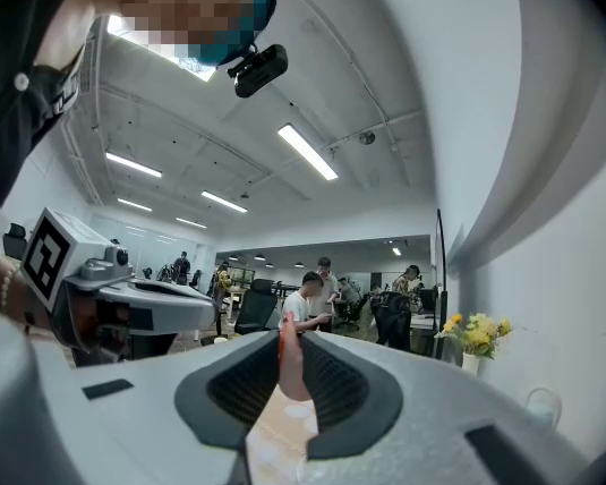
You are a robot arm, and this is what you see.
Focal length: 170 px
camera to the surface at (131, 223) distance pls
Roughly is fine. 419 centimetres or so.
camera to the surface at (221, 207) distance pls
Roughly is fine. 560 centimetres or so.
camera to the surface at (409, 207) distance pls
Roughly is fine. 284 centimetres or so.
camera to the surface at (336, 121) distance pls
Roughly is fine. 202 centimetres or so.
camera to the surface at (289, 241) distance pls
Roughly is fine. 465 centimetres or so.
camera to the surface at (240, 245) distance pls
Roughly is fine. 620 centimetres or so.
